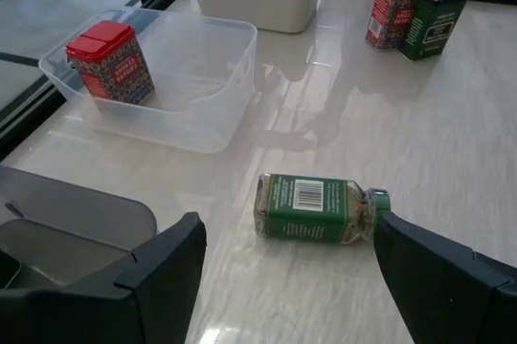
Q1. Which half, top or bottom, does the red spice box located at (102,52) occupy after the frame is given a three-quarter turn clockwise? Answer in JSON.
A1. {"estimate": "bottom"}

Q2. Were the photo reflected across its horizontal midline, where would the red spice box located at (102,52) end up, right or left? Answer in JSON.
A2. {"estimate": "left"}

